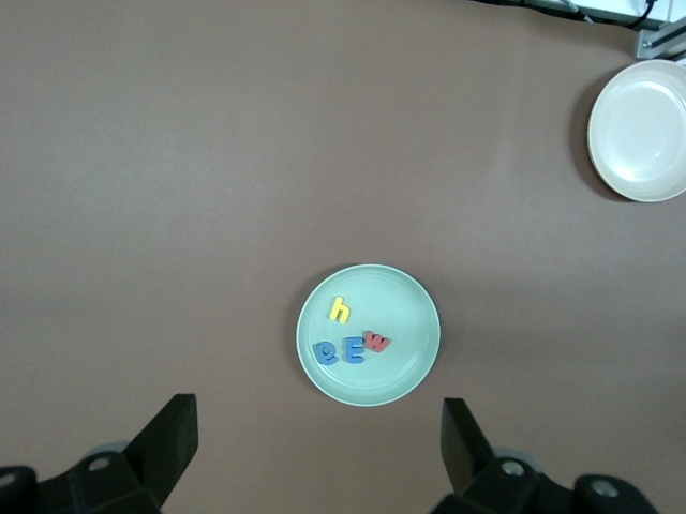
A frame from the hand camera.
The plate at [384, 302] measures 20 cm across.
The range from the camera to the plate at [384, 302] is 59 cm.
